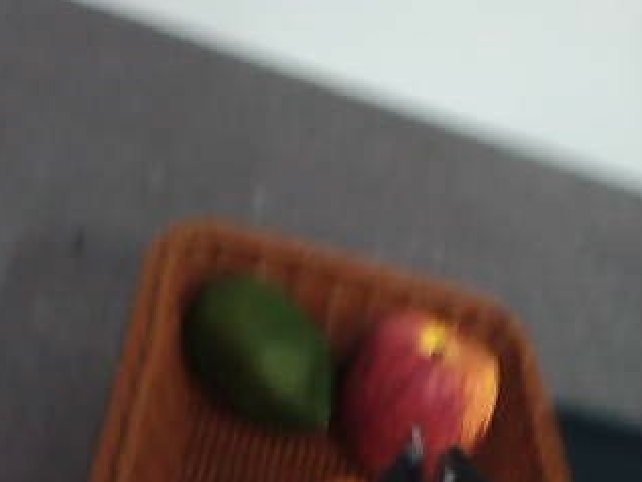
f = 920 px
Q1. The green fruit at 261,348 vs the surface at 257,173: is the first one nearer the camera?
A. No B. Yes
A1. B. Yes

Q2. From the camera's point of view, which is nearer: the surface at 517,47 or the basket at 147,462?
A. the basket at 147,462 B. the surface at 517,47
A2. A. the basket at 147,462

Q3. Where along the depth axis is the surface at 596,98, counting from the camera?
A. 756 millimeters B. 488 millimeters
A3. A. 756 millimeters

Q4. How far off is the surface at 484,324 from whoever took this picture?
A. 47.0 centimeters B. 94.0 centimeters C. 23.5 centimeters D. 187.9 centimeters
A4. A. 47.0 centimeters

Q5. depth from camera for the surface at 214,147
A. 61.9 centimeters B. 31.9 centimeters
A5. A. 61.9 centimeters

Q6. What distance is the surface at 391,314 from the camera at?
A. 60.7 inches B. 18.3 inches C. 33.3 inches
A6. B. 18.3 inches

